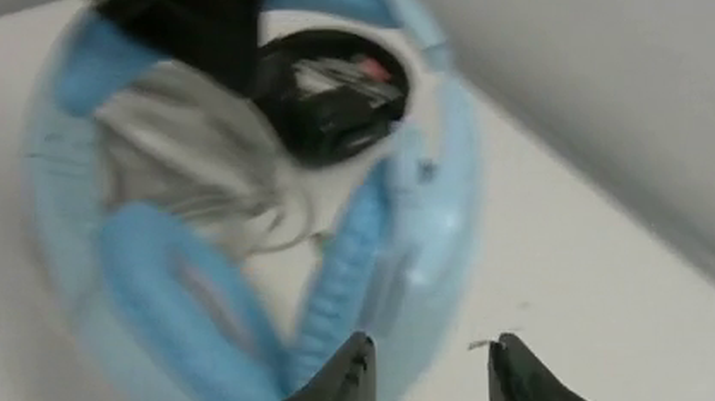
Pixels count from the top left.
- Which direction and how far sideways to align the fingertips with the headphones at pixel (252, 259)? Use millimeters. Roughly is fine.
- left: 151 mm
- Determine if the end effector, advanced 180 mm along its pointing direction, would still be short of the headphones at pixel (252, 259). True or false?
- true
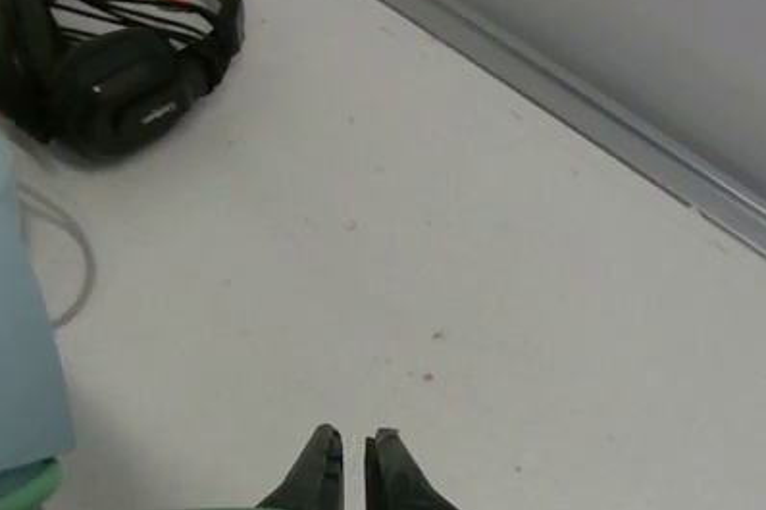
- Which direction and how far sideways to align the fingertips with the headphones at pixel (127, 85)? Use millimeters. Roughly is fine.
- left: 128 mm
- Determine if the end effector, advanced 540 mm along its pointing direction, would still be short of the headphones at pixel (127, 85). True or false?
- false
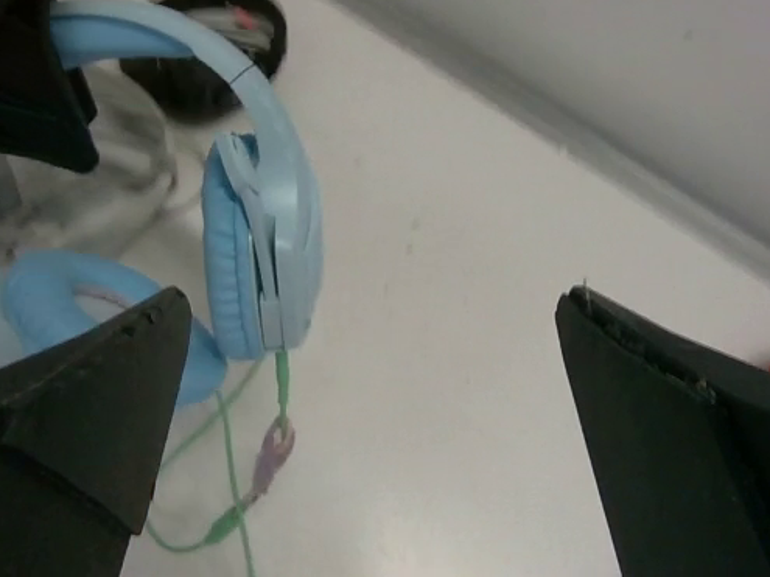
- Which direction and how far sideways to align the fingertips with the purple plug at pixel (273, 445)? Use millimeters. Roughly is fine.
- left: 81 mm
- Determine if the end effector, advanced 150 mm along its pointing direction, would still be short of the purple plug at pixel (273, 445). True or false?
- false
